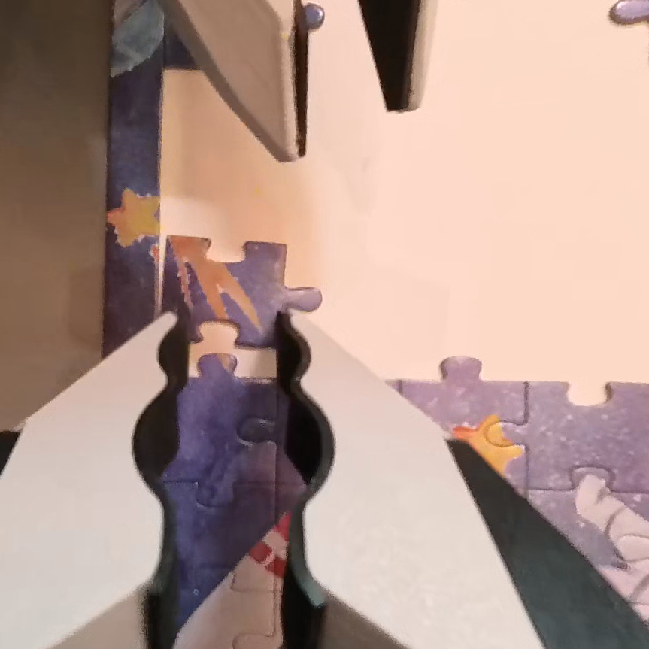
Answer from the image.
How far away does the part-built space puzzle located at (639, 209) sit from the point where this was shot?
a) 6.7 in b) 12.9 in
a
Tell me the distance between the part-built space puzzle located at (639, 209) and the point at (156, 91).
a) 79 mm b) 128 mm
b
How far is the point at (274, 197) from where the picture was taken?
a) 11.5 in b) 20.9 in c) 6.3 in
c
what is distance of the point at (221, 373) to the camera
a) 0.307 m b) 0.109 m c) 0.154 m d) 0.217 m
c
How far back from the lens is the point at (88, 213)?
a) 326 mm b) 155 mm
b
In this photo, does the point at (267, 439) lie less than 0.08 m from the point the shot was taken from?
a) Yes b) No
b
